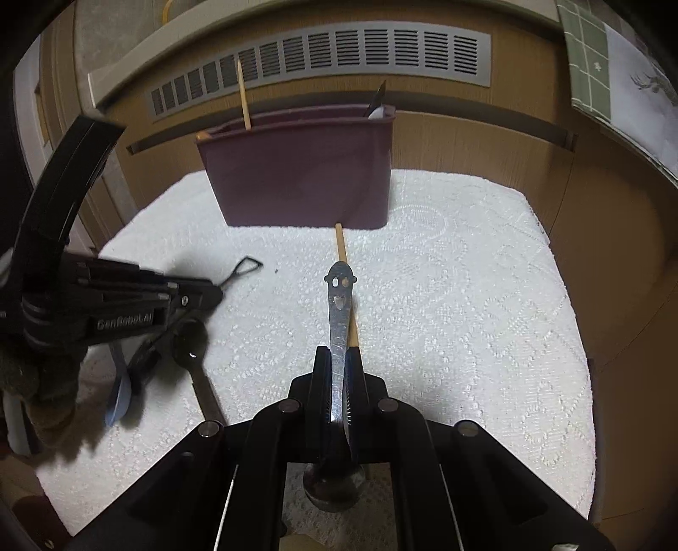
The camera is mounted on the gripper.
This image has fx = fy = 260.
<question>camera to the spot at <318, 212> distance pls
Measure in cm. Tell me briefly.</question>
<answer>Estimated at 23.3 centimetres.</answer>
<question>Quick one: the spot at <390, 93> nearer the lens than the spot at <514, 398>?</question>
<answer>no</answer>
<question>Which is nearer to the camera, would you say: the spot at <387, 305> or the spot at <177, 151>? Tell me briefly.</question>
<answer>Closer: the spot at <387, 305></answer>
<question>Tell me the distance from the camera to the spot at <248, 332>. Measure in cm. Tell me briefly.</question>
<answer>Maybe 16.8 centimetres.</answer>
